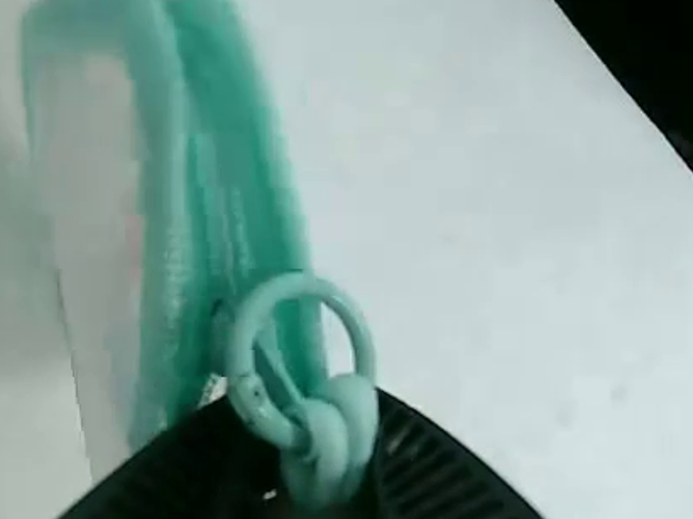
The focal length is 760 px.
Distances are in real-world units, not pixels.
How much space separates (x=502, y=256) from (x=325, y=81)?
12.6 cm

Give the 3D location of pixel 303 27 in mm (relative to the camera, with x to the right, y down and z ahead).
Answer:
(-21, -115, 379)

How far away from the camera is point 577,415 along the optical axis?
1.273ft

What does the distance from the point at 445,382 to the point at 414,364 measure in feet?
0.060

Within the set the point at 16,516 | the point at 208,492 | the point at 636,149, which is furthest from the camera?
the point at 636,149

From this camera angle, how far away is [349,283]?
0.362 m

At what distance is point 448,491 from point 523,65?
0.353m

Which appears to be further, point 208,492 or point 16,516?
point 16,516

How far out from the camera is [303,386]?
123 millimetres

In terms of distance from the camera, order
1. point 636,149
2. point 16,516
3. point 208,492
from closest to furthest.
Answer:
point 208,492 → point 16,516 → point 636,149

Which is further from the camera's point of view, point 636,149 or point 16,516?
point 636,149

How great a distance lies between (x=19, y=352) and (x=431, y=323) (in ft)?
0.608

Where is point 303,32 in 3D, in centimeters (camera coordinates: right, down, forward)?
(-2.1, -11.2, 37.8)

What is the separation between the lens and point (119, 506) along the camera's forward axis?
99 mm

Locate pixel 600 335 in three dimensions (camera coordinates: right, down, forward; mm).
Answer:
(134, 40, 401)

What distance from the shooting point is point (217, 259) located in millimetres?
134

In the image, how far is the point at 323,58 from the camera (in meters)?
0.379

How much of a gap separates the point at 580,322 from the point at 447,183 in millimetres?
101

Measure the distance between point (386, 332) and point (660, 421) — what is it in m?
0.161

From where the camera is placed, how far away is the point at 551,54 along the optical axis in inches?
16.73

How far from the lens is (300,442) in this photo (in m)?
0.113

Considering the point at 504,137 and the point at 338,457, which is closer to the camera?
the point at 338,457

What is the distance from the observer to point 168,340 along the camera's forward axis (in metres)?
0.133
